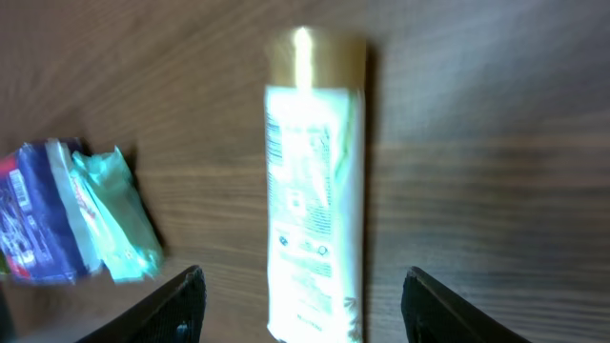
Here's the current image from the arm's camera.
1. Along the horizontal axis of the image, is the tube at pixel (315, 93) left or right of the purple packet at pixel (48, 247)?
right
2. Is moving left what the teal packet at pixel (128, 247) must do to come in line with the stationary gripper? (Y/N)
N
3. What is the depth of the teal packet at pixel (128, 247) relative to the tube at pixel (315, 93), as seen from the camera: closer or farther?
farther
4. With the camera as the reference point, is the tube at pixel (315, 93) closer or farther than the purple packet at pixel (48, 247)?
closer
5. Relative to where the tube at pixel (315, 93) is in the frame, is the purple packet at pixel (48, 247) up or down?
down
